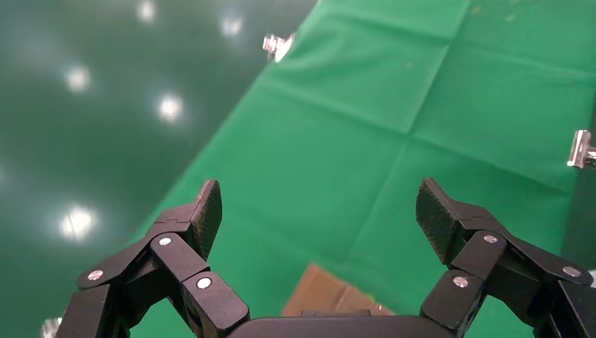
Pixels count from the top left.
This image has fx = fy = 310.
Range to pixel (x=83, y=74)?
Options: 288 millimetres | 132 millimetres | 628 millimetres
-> 628 millimetres
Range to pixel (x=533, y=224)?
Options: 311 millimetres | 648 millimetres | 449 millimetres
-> 449 millimetres
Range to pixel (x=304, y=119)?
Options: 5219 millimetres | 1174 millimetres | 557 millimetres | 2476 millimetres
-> 557 millimetres
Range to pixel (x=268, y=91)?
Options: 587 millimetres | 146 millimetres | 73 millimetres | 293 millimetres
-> 587 millimetres
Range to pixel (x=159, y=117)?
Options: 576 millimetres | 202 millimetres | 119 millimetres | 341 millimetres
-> 576 millimetres
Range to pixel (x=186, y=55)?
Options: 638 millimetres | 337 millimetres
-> 638 millimetres
